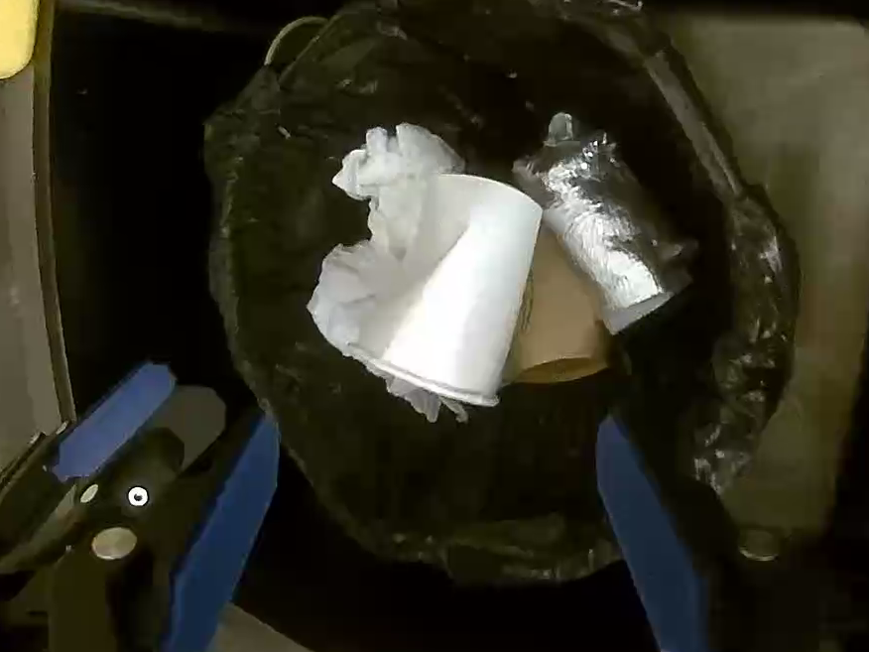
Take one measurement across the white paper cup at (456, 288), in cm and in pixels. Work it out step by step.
Physical size ≈ 9.1 cm
Opposite edges: (419, 385), (497, 182)
Size in the image = √((497 − 419)² + (385 − 182)²) = 217 px
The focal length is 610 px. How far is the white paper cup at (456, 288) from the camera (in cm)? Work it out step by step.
Distance = focal length × physical size / size in the image = 610 × 9.1 / 217 = 25.6 cm
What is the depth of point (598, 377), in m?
0.309
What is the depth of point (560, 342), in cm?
28.2
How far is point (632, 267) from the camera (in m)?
0.249
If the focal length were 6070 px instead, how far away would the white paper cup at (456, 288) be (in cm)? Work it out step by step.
Distance = focal length × physical size / size in the image = 6070 × 9.1 / 217 = 254.5 cm
